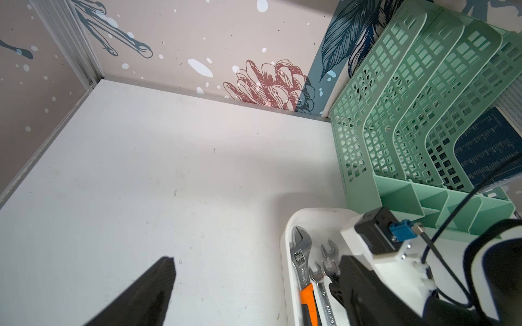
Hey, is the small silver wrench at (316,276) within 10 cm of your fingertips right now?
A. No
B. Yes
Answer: A
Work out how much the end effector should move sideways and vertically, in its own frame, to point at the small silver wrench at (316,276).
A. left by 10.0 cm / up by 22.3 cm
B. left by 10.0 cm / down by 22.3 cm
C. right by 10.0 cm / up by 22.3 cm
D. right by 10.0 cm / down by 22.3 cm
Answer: D
